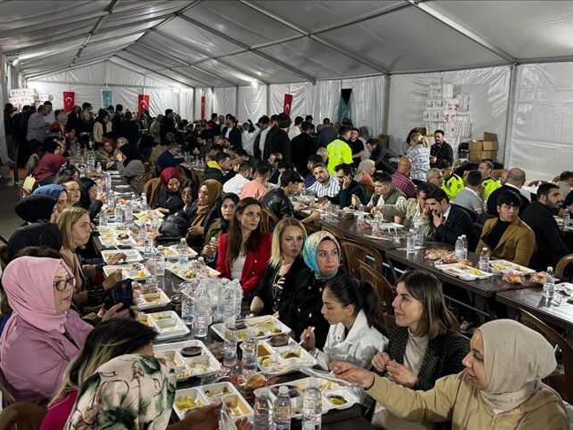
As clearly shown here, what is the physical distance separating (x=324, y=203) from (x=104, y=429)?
663cm

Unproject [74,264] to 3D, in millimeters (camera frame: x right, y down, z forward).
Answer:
(-1583, 374, 4343)

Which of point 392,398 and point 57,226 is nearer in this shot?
point 392,398

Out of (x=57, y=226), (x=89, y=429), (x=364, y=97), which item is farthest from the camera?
(x=364, y=97)

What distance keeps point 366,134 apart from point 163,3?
5526 mm

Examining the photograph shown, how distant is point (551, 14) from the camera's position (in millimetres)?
8003

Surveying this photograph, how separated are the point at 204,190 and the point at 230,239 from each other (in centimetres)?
138

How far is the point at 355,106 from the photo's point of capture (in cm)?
1516

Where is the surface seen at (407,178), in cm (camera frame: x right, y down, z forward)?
(170, -52, 808)

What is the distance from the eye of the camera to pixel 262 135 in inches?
595

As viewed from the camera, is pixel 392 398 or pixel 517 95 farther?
pixel 517 95

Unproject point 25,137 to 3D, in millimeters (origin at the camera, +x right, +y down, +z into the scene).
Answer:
(-6694, -1983, 14908)

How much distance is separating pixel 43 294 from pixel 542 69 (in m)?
9.44

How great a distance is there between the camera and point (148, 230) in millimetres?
5925

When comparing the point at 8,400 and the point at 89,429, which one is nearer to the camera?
the point at 89,429

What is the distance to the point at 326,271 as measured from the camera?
366 centimetres

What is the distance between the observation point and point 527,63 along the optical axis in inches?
396

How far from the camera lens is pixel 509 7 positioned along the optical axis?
27.0ft

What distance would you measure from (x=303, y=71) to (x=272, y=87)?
373cm

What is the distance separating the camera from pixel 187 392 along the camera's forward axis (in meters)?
2.57

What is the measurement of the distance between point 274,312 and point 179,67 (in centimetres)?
2087

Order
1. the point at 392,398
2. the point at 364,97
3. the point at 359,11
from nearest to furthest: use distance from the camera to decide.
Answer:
the point at 392,398
the point at 359,11
the point at 364,97

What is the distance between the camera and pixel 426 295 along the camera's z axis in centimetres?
277
